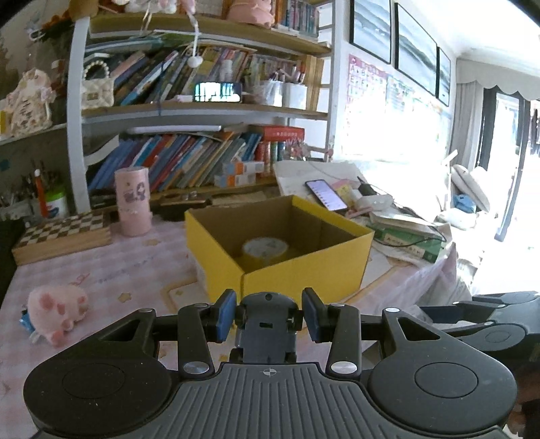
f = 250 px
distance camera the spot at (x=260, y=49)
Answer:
788mm
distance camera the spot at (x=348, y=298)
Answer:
410mm
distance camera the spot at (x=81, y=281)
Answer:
382mm
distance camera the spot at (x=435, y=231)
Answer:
680mm
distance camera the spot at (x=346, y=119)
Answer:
1432mm
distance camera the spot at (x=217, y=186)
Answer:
867mm
